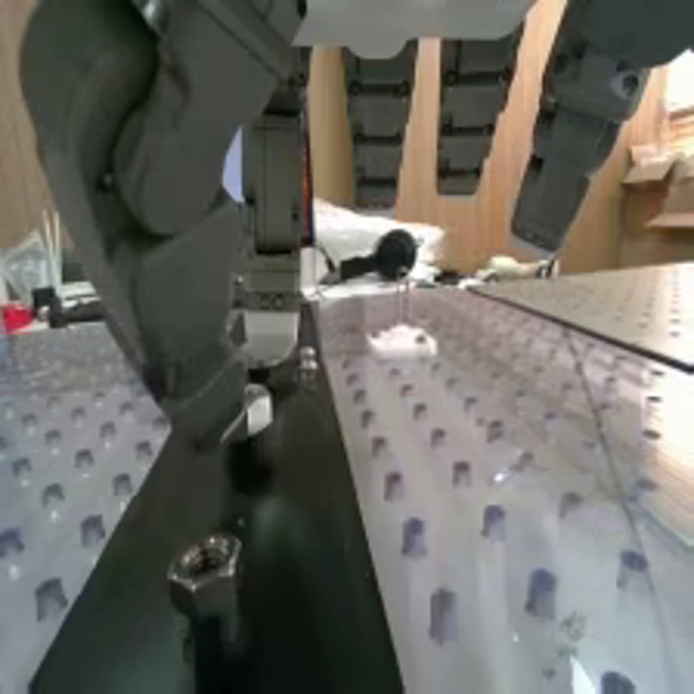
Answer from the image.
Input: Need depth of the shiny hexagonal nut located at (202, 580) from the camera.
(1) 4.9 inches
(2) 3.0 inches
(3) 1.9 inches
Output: 2
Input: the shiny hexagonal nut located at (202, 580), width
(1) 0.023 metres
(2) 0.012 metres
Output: 2
